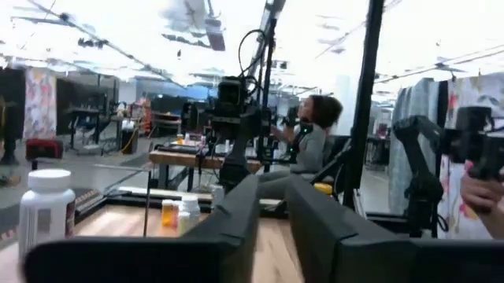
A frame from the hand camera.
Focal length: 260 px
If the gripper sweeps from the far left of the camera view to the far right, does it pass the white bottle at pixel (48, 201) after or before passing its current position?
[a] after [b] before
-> b
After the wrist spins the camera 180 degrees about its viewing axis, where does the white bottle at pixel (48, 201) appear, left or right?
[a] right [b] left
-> a
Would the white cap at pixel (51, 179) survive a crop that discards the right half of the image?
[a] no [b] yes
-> b
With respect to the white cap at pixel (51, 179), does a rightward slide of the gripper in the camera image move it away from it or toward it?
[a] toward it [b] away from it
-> b
